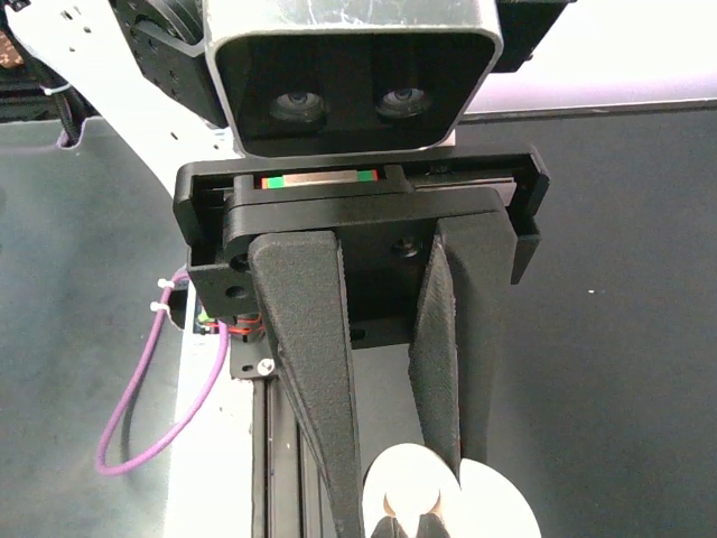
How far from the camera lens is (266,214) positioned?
11.6cm

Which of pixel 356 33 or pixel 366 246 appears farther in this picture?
pixel 366 246

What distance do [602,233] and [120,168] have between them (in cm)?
59.5

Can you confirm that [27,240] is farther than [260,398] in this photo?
Yes

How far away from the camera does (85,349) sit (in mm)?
497

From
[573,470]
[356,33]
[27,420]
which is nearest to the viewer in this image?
[356,33]

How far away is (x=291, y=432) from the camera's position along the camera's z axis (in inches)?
17.68

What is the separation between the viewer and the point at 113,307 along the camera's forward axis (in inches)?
20.52

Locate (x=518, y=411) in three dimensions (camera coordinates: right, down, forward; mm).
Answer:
(153, 137, 454)

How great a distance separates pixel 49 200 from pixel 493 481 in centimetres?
63.9

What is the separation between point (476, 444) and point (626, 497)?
0.397 m

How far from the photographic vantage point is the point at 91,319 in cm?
51.3

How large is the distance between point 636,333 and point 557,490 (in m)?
0.190

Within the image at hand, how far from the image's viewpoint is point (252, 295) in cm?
14.2

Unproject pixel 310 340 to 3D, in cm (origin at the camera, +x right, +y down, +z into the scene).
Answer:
(-1.0, 1.6, 11.0)

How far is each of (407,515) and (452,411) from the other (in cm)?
2.6

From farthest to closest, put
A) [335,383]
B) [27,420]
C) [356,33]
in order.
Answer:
[27,420]
[335,383]
[356,33]

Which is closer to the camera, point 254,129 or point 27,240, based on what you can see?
point 254,129

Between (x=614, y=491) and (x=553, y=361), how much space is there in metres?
0.127

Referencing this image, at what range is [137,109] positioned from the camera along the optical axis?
1.189 ft

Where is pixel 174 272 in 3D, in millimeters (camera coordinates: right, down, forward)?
(-198, 4, 541)

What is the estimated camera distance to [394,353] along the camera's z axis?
1.602 feet

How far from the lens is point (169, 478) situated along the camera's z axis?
0.433 meters
